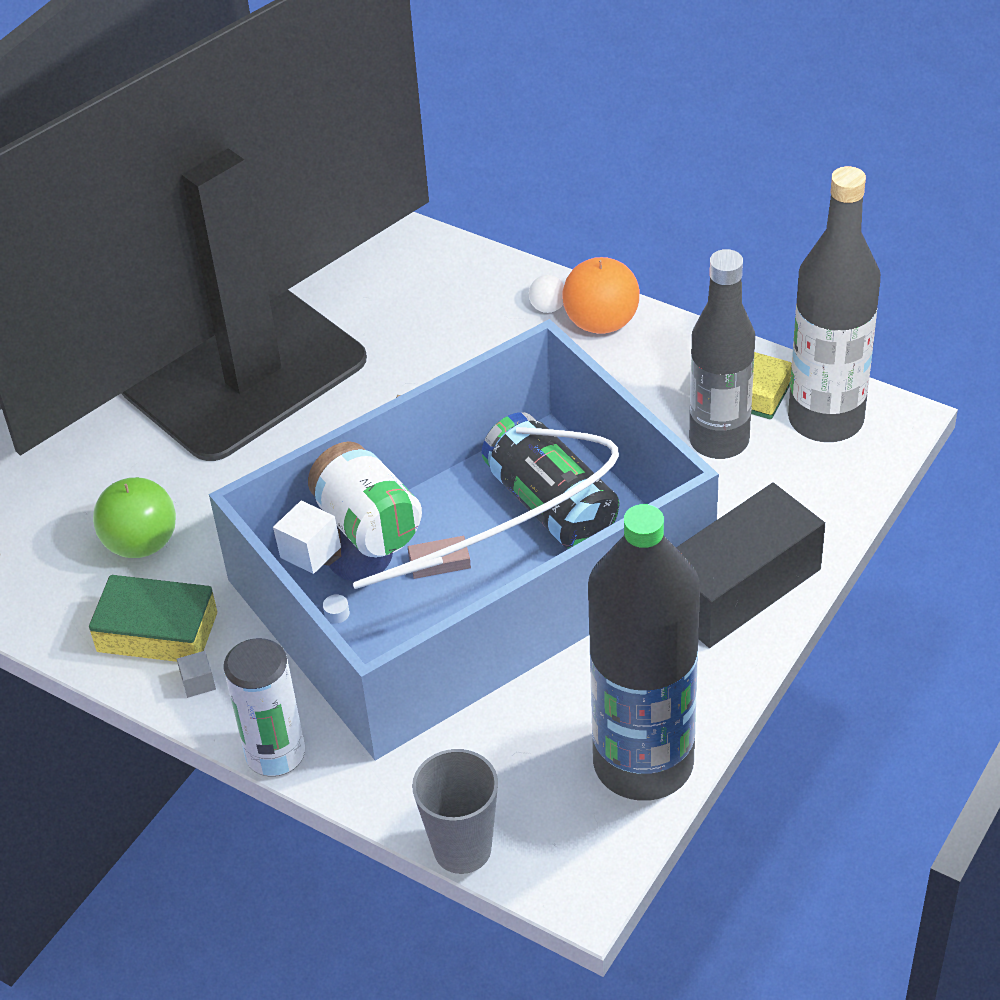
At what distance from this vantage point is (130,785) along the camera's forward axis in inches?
103.86

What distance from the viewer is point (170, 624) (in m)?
1.867

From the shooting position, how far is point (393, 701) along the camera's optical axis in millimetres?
1761

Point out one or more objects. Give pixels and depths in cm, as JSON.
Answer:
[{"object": "can", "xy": [264, 706], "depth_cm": 171.6}, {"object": "box", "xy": [752, 559], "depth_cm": 184.6}]

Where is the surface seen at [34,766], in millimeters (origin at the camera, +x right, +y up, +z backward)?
(-548, -314, -2425)

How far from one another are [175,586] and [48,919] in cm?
85.9

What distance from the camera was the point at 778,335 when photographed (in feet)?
10.790

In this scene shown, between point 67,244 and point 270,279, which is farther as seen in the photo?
point 270,279

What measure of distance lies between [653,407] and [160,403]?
50.2 cm

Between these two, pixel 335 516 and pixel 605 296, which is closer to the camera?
pixel 335 516

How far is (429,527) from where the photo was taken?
6.490ft

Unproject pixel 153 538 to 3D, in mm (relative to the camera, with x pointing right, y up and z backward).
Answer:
(-326, -36, -1936)

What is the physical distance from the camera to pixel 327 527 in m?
1.829

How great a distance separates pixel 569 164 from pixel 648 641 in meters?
2.130

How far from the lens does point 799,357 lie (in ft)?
6.479

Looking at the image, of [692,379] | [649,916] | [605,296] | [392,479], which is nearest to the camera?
[392,479]

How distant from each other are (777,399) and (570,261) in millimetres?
1424

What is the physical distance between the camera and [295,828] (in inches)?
106.33
